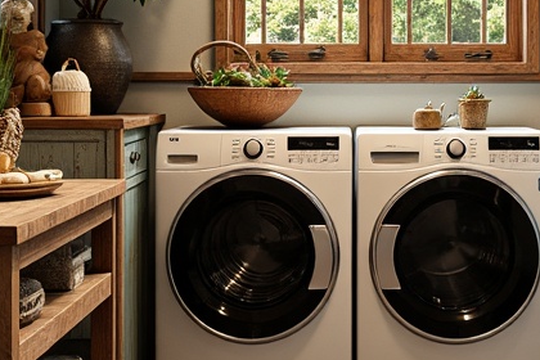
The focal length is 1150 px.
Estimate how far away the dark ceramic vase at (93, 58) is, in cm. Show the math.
Edge pixels: (97, 18), (97, 114)
True span ≈ 30.9 cm
Apparent span = 114 − 18 = 96 px
Distance = focal length × true span ÷ apparent span = 1150 × 30.9 ÷ 96 = 370.2 cm
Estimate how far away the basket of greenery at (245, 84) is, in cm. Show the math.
Edge pixels: (192, 54), (287, 112)
True span ≈ 36.4 cm
Apparent span = √((287 − 192)² + (112 − 54)²) = 111 px
Distance = focal length × true span ÷ apparent span = 1150 × 36.4 ÷ 111 = 377.1 cm
